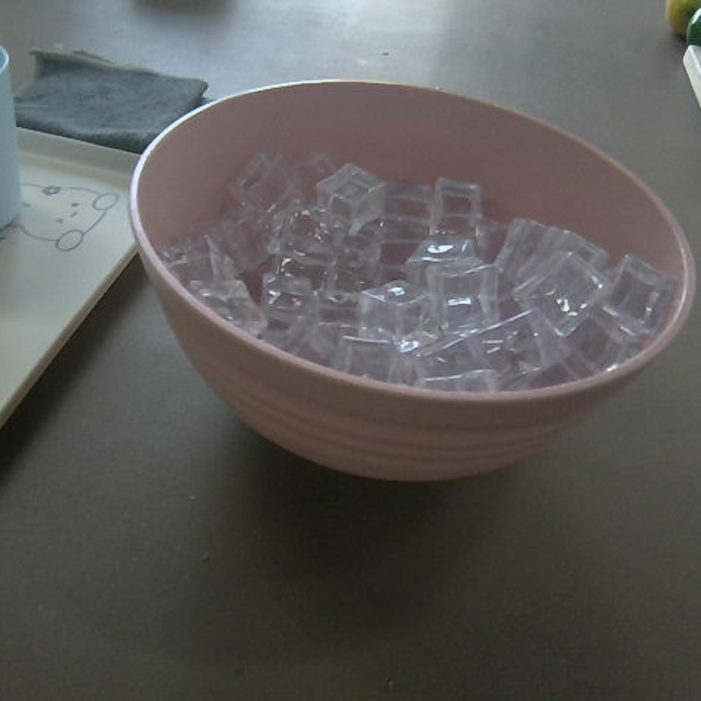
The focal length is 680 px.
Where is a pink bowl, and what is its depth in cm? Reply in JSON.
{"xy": [352, 424], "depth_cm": 18.3}
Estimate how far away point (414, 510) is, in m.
0.259
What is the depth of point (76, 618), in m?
0.222
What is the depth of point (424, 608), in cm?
22.9
